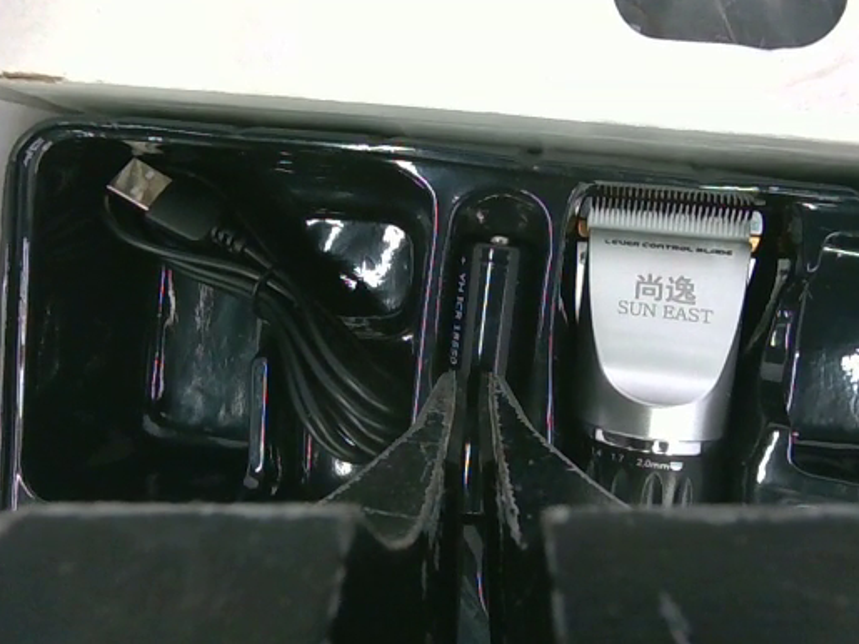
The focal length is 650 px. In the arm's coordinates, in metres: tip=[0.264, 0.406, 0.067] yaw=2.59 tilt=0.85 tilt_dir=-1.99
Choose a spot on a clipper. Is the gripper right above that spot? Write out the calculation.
Clipper: pixel (669, 254)
Spot straight below the gripper: (473, 389)
Gap right in the picture ~ 0.045 m
Gap up in the picture ~ 0.031 m
Picture right, in the arm's axes = (cos(yaw), sin(yaw)) = (cos(2.59), sin(2.59)) = (-0.852, 0.524)
Picture up, in the arm's axes = (-sin(yaw), cos(yaw)) = (-0.524, -0.852)
Move = gap right * picture right + gap up * picture up = 0.045 * (-0.852, 0.524) + 0.031 * (-0.524, -0.852) = (-0.055, -0.003) m
Goal = tip + move = (0.264, 0.406) + (-0.055, -0.003) = (0.209, 0.403) m
Length of the move = sqrt((-0.055)**2 + (-0.003)**2) = 0.055 m
Lined up (within 0.02 m)? 0.055 >= 0.02, so no
